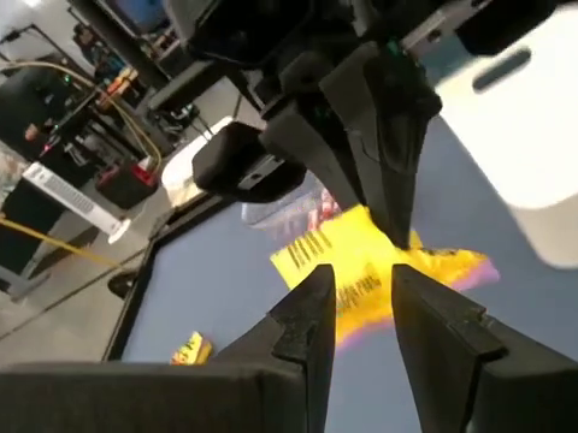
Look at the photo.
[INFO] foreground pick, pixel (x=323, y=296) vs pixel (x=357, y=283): Pixel (x=323, y=296)
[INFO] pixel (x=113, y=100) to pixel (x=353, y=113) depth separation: 425.3 cm
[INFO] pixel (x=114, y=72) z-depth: 473.8 cm
